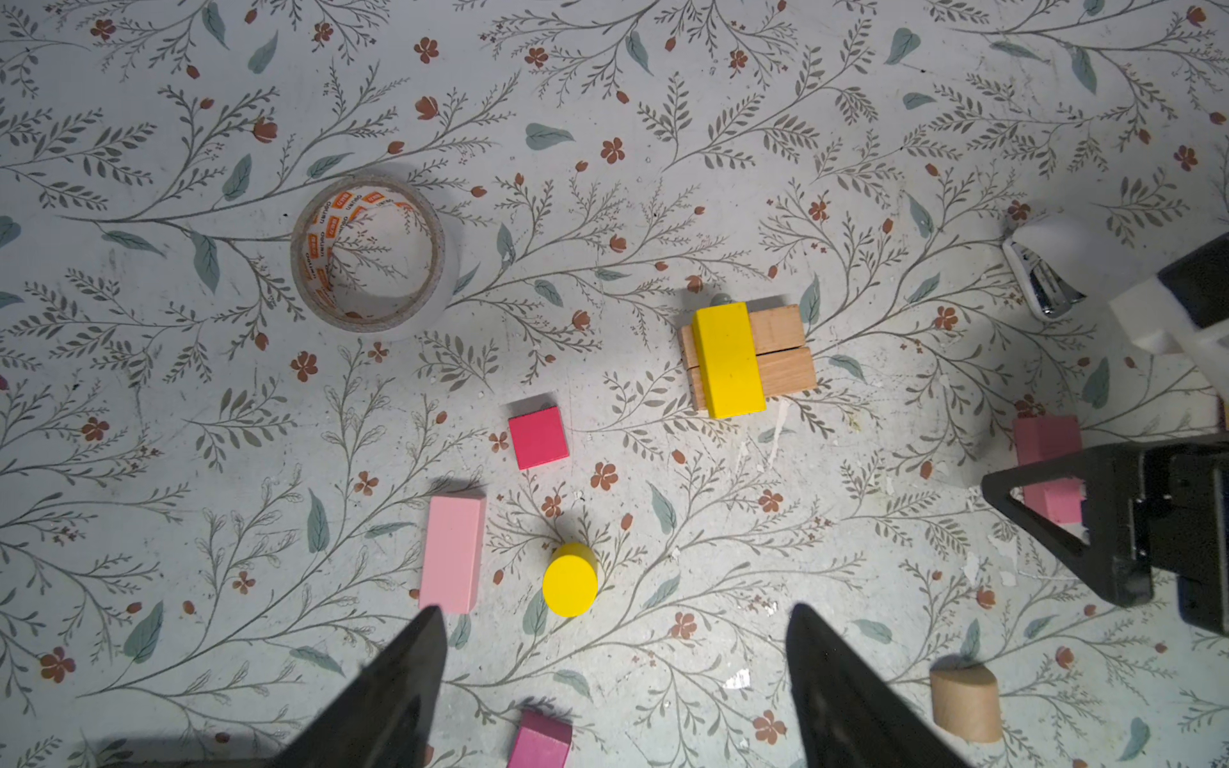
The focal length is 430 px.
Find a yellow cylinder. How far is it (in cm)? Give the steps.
Position in the image: (570, 580)
Endpoints: (545, 571), (598, 589)
Apparent size = sqrt((598 - 545)**2 + (589 - 571)**2) = 56 px
Actual size ~ 3.0 cm
Distance from the camera = focal length * actual size / apparent size = 430 * 3.0 / 56 = 23.0 cm
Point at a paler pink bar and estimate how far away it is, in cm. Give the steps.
Position in the image: (452, 552)
Endpoints: (425, 547), (481, 553)
Apparent size = sqrt((481 - 425)**2 + (553 - 547)**2) = 56 px
Actual size ~ 3.2 cm
Distance from the camera = focal length * actual size / apparent size = 430 * 3.2 / 56 = 24.6 cm
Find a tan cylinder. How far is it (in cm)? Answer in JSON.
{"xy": [965, 703], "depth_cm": 24.7}
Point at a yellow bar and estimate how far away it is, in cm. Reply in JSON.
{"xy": [728, 359], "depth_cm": 24.9}
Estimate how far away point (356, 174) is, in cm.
28.3
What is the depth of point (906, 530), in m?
0.271
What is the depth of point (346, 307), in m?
0.274
